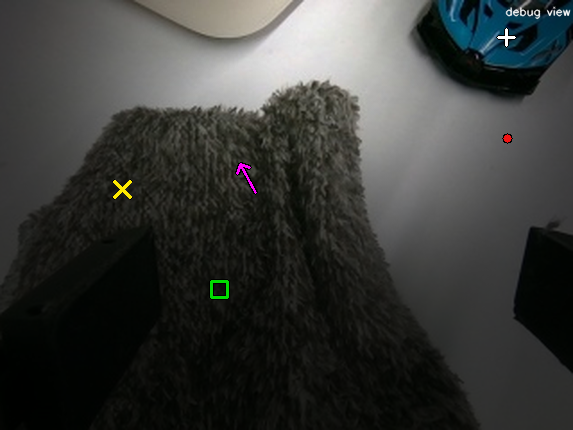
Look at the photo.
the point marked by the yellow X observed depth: 0.134 m
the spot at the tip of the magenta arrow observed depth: 0.142 m
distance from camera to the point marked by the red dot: 0.184 m
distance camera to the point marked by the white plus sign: 0.183 m
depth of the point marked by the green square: 0.127 m
